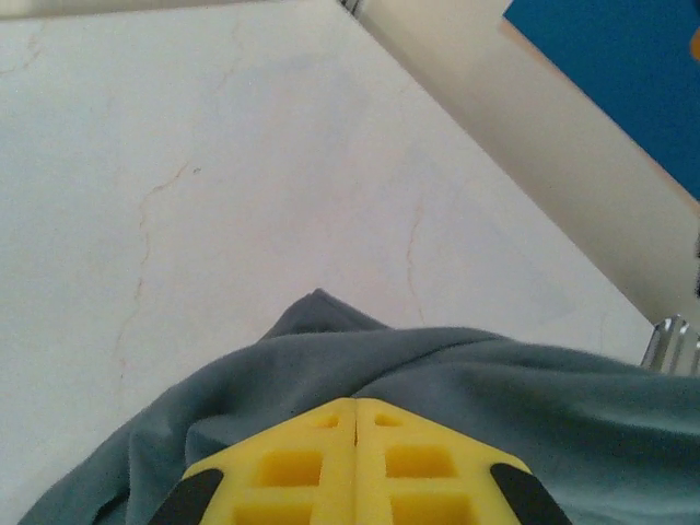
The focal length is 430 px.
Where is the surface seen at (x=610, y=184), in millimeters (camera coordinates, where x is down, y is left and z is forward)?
(-111, -372, 609)

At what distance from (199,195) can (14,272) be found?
153mm

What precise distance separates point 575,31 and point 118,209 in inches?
23.10

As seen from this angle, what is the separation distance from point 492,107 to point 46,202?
0.60 metres

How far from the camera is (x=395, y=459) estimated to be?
72 millimetres

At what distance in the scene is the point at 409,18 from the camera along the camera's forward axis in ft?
2.26

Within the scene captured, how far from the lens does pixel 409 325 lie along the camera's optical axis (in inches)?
16.58

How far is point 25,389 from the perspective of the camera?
0.27 m

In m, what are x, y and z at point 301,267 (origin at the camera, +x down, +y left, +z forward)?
(0.005, 0.046, 0.402)

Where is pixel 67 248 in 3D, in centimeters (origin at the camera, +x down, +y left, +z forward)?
(-1.0, 21.5, 32.4)

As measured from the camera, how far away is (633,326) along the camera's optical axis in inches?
22.62

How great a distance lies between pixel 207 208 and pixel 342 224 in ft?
0.45

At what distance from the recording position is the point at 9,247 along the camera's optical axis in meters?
0.31

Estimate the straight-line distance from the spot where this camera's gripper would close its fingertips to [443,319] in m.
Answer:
0.36

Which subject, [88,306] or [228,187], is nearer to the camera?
[88,306]

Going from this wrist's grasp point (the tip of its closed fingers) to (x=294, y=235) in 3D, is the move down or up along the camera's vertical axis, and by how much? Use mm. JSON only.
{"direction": "up", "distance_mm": 60}

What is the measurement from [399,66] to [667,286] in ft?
1.70

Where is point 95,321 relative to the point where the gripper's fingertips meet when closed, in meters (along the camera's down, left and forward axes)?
(0.008, 0.185, 0.213)

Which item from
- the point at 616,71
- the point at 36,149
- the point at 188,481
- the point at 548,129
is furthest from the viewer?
the point at 548,129

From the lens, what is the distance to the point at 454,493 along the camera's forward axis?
5.9 centimetres

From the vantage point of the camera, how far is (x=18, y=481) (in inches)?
9.72

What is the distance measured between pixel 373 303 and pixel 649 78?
0.46 m

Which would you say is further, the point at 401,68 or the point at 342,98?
the point at 401,68

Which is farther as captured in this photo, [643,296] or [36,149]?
[643,296]

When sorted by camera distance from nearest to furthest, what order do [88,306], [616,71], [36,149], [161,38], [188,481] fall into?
[188,481] → [88,306] → [36,149] → [161,38] → [616,71]

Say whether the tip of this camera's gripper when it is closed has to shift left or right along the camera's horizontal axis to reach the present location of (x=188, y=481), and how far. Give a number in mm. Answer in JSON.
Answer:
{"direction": "left", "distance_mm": 25}

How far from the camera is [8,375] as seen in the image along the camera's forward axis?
0.886 ft
